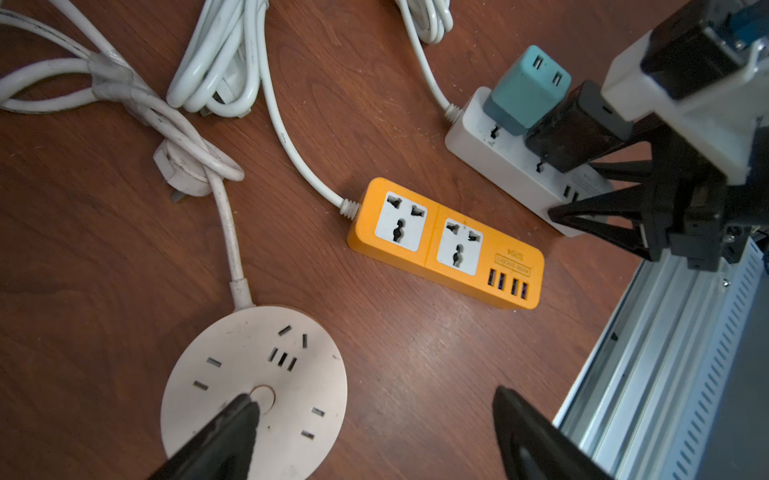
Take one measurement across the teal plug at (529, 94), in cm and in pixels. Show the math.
Actual size ≈ 4.2 cm
Edges: (505, 74), (549, 111)
Size in pixels = sqrt((549 - 505)^2 + (111 - 74)^2) = 57 px
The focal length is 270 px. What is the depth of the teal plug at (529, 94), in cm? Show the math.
Distance from the camera = focal length * actual size / size in pixels = 270 * 4.2 / 57 = 19.9 cm
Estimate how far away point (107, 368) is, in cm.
16.3
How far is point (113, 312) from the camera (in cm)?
16.7
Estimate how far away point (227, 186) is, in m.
0.195
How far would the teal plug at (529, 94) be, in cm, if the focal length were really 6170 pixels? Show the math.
Distance from the camera = focal length * actual size / size in pixels = 6170 * 4.2 / 57 = 454.6 cm
